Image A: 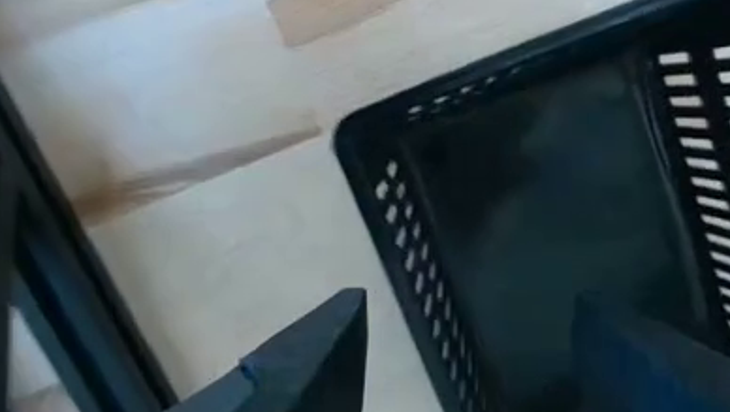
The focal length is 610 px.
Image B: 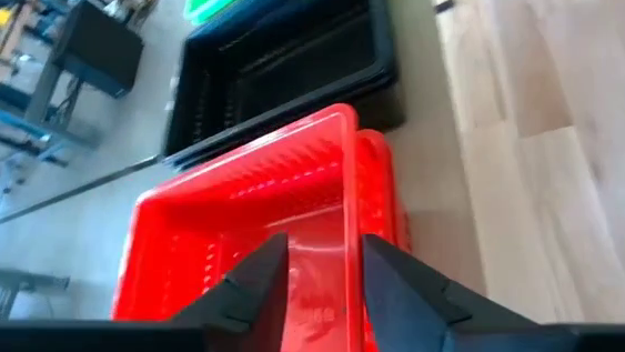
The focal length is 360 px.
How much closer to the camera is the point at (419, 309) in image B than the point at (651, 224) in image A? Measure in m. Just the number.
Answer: 0.137
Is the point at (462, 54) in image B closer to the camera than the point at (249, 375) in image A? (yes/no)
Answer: No
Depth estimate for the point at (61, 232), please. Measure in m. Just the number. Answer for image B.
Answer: 2.796
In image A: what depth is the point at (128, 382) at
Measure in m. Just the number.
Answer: 0.199
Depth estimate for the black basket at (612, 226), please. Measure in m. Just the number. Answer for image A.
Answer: 0.206
